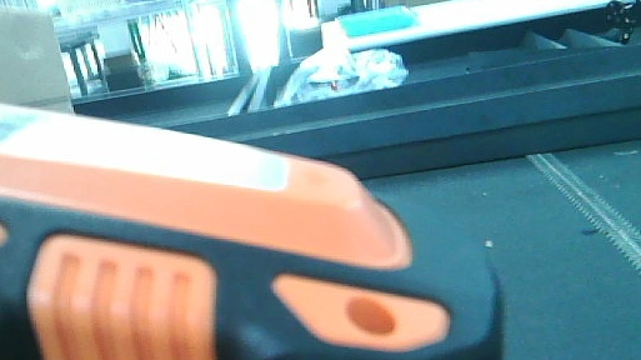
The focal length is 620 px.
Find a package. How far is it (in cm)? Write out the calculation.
Position in the image: (332, 74)
Opposite edges: (288, 79), (402, 60)
Size in pixels = √((402 − 288)² + (79 − 60)²) = 116 px
Physical size ≈ 28.2 cm
Distance from the camera = focal length × physical size ÷ size in pixels = 620 × 28.2 ÷ 116 = 150.7 cm
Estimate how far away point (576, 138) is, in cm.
75.7
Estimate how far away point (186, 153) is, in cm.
9.0
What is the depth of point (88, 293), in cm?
6.5
